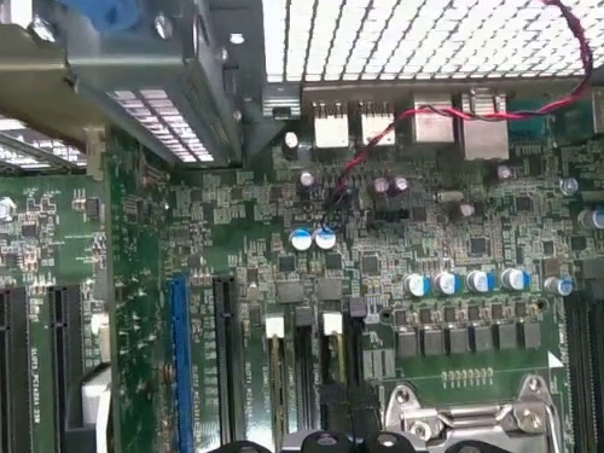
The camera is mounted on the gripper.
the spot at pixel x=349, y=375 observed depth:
7 inches.
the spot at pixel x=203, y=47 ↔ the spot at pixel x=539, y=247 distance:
6 inches.
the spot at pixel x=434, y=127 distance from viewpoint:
7 inches.
